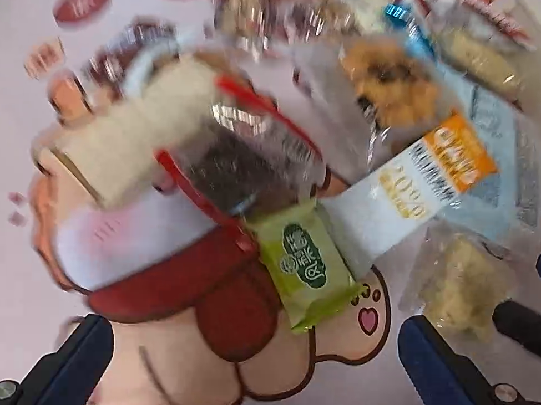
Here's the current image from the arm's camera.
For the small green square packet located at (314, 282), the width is 39 millimeters.
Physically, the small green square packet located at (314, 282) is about 63 millimeters in length.
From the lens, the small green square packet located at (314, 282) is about 177 millimeters away.
